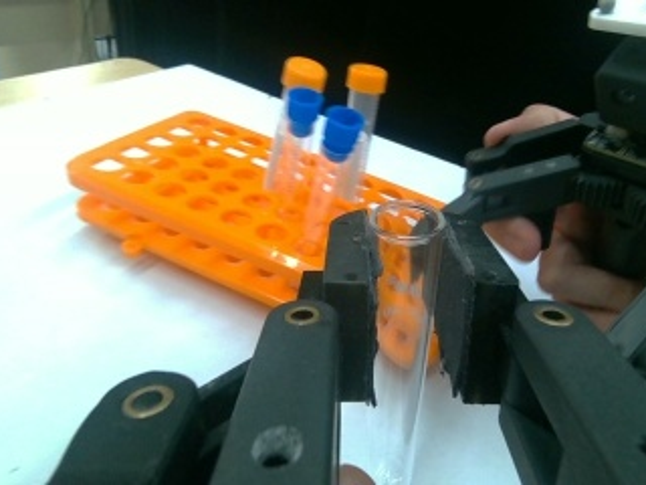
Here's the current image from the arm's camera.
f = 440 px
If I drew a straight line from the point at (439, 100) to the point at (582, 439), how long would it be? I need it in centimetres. 108.5
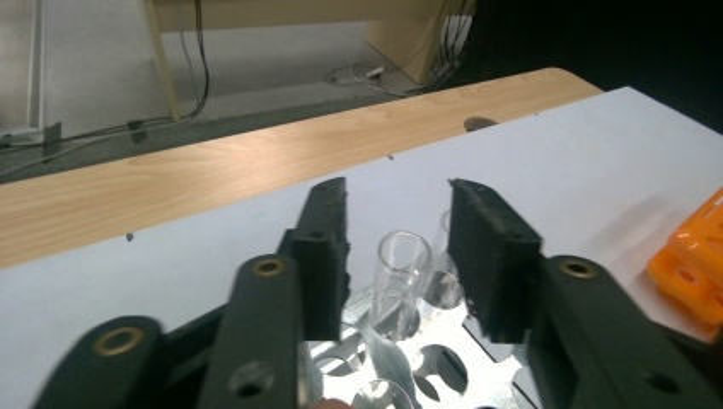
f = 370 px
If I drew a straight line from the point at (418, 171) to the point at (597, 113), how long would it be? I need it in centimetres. 26.6
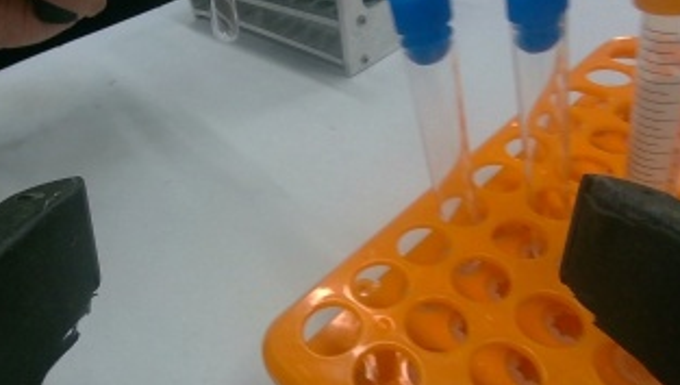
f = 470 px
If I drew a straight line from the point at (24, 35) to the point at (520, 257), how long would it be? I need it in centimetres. 30.4
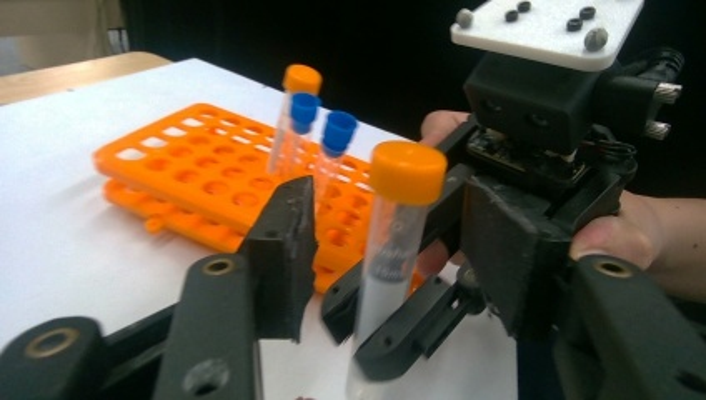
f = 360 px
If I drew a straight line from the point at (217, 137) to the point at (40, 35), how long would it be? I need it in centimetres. 162.6
